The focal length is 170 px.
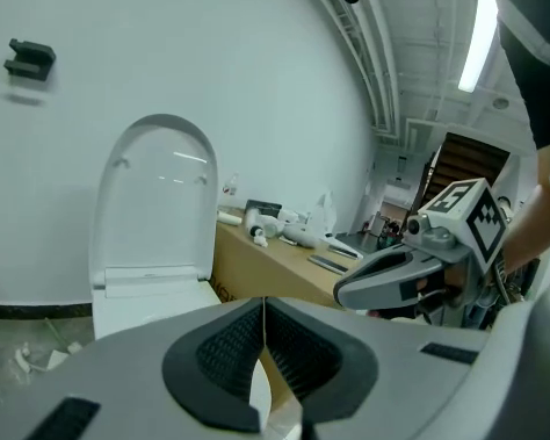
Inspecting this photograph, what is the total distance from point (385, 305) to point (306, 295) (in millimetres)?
323

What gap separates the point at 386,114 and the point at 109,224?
137.35 inches

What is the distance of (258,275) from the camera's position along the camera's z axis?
52.7 cm

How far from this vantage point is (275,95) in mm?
1010

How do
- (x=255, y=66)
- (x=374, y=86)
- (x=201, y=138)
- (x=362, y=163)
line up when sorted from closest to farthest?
(x=201, y=138) < (x=255, y=66) < (x=374, y=86) < (x=362, y=163)

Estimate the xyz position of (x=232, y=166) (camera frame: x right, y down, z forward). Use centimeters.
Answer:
(-24.4, -31.0, 97.2)

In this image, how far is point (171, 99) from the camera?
58.6 cm

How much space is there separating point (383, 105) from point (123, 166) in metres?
3.172

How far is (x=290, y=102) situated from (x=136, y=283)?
4.520 ft

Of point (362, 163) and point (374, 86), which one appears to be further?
point (362, 163)

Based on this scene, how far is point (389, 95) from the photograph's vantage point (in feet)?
6.342

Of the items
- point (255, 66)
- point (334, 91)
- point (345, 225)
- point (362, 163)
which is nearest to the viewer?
point (255, 66)

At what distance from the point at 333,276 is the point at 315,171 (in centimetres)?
139.3

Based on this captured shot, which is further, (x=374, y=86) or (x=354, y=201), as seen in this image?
(x=354, y=201)

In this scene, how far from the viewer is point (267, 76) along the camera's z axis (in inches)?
35.52

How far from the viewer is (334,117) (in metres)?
1.702

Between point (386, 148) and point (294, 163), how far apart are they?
384.2 cm

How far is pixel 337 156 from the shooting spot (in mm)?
2033

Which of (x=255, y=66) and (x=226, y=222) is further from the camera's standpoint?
(x=255, y=66)

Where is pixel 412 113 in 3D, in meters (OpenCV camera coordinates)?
(2.443, -1.820, 2.362)

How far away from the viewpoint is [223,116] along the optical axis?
808mm

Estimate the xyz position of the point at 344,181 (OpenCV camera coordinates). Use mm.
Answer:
(1033, -563, 2516)

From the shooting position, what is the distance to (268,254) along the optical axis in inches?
21.06
